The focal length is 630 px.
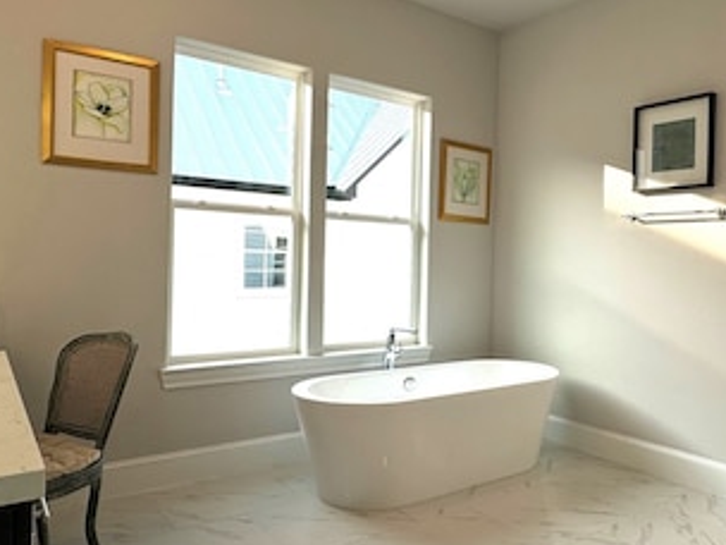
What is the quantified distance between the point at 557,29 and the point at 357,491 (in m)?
2.94

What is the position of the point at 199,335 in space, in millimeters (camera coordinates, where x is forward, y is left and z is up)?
(3508, 785, -322)

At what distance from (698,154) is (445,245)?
5.63ft

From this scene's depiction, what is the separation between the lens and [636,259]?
3.29 metres

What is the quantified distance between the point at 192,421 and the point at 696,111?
299 cm

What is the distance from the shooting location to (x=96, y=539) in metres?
2.59

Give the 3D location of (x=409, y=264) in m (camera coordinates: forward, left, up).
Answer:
(4.12, -0.34, 0.06)

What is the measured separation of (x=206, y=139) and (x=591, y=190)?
2140 mm

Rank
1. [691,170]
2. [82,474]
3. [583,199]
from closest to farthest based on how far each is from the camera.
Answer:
[82,474] < [691,170] < [583,199]

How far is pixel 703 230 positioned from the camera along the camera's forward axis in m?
2.93

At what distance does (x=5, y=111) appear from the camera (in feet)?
9.92

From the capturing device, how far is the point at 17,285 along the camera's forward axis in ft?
10.00

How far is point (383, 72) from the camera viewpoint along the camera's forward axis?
3858mm

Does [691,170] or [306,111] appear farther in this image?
[306,111]

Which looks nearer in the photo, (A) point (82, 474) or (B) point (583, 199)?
(A) point (82, 474)

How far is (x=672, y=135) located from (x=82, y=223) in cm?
288

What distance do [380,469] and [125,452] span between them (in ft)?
4.00

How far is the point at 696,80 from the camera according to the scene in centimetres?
295

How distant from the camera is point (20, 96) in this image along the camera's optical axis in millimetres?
3040

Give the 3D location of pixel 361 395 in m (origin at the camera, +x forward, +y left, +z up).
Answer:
(3.60, -0.03, -0.68)

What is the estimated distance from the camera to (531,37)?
4.00 m

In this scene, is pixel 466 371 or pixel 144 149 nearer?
pixel 144 149

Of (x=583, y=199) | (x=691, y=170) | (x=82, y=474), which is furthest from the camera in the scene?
(x=583, y=199)
